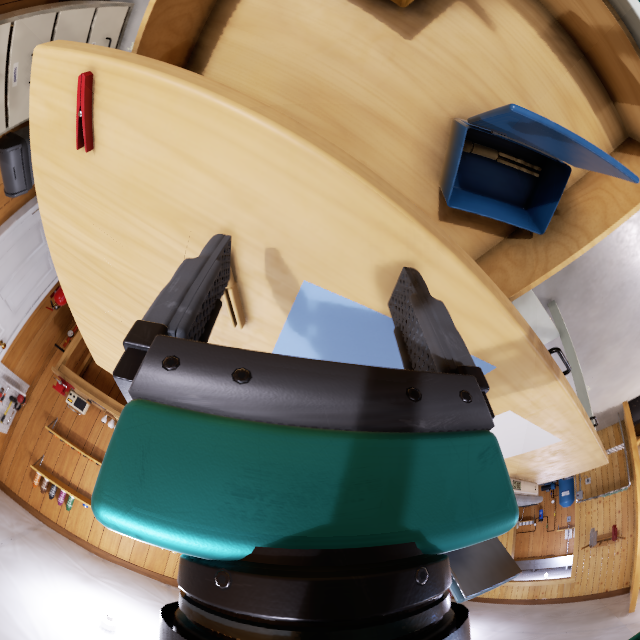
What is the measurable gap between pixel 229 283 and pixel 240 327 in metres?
0.059

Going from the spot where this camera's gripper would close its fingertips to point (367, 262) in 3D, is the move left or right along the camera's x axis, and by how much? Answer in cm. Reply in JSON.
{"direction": "right", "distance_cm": 3.7}

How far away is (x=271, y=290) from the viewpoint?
0.780 feet

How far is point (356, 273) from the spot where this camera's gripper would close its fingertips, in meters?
0.061

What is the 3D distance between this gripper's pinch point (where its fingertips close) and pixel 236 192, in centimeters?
8.3

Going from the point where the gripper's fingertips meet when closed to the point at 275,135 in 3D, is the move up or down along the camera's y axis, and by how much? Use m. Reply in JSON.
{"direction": "up", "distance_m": 0.080}

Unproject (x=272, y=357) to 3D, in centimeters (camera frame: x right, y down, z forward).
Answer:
(-1.2, 0.9, 6.7)

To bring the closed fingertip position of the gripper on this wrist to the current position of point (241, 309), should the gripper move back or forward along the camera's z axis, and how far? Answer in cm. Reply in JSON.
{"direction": "forward", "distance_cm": 10.9}

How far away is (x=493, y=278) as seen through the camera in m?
0.288

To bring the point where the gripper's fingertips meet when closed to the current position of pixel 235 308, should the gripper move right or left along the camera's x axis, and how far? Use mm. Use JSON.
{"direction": "left", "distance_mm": 76}

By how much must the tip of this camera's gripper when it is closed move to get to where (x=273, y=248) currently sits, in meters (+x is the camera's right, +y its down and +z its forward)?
(-0.033, -0.027, 0.051)

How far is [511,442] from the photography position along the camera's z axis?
412 mm

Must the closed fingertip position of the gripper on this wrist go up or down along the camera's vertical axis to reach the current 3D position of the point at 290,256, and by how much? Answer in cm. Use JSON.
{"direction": "up", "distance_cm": 2.1}

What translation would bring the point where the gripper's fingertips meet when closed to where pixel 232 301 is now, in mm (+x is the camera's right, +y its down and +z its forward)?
(-76, 11, 89)

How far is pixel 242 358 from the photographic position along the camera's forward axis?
0.065 metres

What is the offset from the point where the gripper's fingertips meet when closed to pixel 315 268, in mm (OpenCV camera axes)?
(-1, -12, 57)

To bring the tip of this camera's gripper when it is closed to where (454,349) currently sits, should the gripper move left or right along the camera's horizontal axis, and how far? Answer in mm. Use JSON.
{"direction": "right", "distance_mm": 55}

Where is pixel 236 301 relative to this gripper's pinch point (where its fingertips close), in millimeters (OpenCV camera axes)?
(-74, 10, 93)
